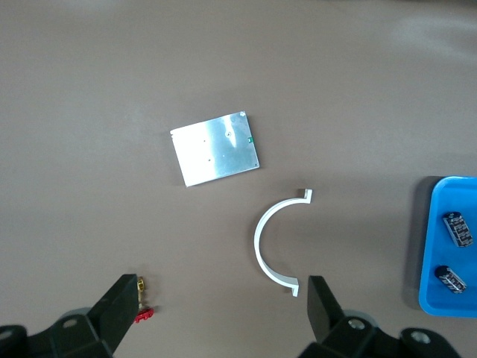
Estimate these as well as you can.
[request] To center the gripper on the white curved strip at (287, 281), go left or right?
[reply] Right
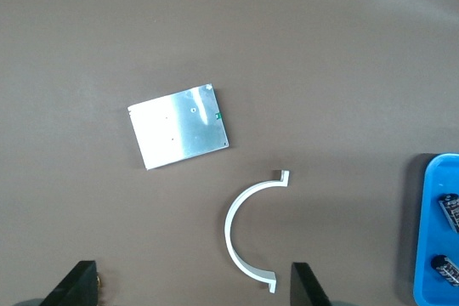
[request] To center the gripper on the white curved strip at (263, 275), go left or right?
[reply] Right
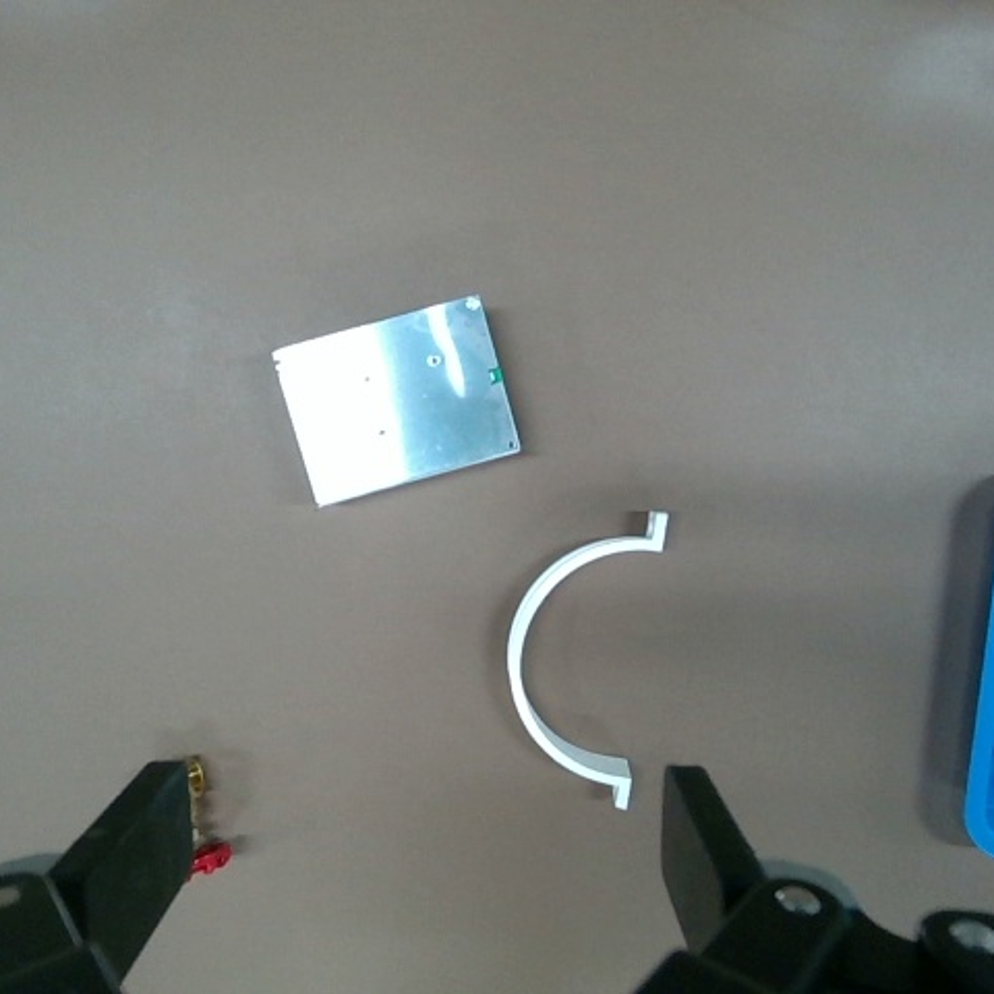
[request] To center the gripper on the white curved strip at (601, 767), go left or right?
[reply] Right
